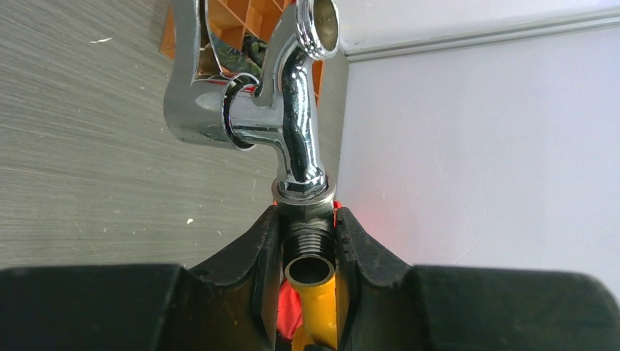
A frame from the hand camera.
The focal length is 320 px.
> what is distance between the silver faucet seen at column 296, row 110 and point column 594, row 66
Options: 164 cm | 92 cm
92 cm
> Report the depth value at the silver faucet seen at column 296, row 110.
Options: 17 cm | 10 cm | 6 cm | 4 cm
10 cm
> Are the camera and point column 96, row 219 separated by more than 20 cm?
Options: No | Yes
Yes
